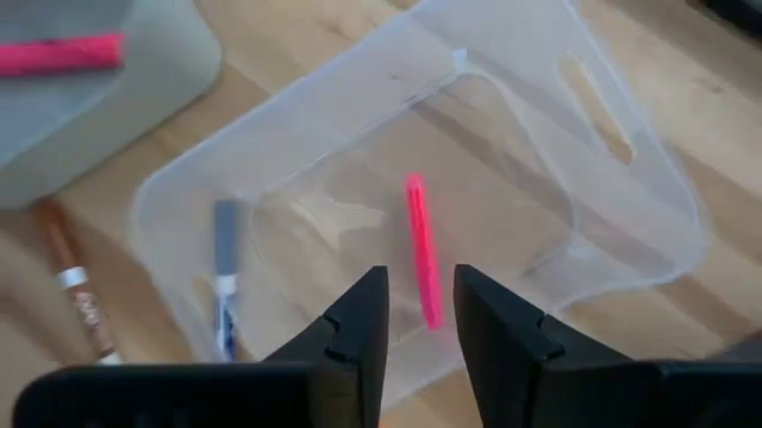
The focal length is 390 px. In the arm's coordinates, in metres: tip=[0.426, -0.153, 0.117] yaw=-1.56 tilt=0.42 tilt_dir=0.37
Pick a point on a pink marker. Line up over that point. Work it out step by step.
Pink marker: at (422, 250)
Where the gripper would land: (436, 253)
Gap right in the image ≈ -0.009 m
Gap up in the image ≈ 0.002 m
Image right, in the arm's axes = (cos(yaw), sin(yaw)) = (cos(-1.56), sin(-1.56)) = (0.011, -1.000)
Image up, in the arm's axes = (-sin(yaw), cos(yaw)) = (1.000, 0.011)
Move = gap right × image right + gap up × image up = -0.009 × (0.011, -1.000) + 0.002 × (1.000, 0.011) = (0.002, 0.009) m
New position = tip + move = (0.426, -0.153) + (0.002, 0.009) = (0.428, -0.144) m
Distance to move = √(0.002² + 0.009²) = 0.009 m
Lined up already (within 0.02 m)? 0.009 < 0.02, so yes
